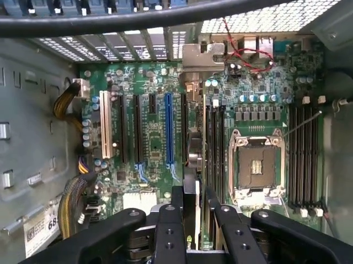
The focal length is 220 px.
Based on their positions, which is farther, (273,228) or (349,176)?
(349,176)

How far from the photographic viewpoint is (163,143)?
289mm

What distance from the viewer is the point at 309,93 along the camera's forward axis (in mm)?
284

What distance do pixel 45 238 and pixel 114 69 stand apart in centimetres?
20.8

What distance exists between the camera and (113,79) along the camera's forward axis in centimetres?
28.4

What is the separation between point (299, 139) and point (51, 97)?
0.305 metres

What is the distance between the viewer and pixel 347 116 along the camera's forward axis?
0.252 metres

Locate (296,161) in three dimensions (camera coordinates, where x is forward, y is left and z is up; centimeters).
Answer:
(29.0, -16.2, -3.7)

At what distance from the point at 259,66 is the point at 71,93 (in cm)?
23.1

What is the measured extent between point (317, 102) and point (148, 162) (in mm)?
232

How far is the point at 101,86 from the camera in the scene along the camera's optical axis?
28.4 centimetres

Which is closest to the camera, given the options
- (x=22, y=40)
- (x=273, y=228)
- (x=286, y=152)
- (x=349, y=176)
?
(x=273, y=228)

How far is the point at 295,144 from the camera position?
11.37 inches

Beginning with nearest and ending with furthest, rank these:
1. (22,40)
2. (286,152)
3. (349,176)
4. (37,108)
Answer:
(22,40) → (37,108) → (349,176) → (286,152)

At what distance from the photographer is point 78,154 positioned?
26.6 centimetres

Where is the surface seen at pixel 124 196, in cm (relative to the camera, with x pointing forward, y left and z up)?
(28.8, 6.9, -8.2)

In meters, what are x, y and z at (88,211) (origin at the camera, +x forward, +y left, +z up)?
(0.288, 0.118, -0.104)

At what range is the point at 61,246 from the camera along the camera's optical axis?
77mm

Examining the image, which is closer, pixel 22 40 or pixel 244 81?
pixel 22 40

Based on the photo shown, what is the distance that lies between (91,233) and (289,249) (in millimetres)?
82

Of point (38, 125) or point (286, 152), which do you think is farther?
point (286, 152)

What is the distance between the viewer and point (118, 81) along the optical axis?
284 millimetres

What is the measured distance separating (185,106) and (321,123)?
18.4 centimetres
